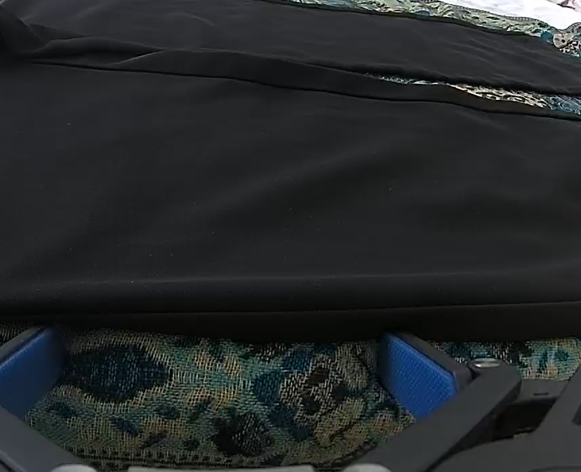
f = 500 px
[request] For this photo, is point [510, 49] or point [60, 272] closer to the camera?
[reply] point [60, 272]
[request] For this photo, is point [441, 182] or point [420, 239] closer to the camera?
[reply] point [420, 239]
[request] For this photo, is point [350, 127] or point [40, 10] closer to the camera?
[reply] point [350, 127]
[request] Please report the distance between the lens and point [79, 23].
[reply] 0.383 meters
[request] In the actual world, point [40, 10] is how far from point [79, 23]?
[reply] 0.076 meters
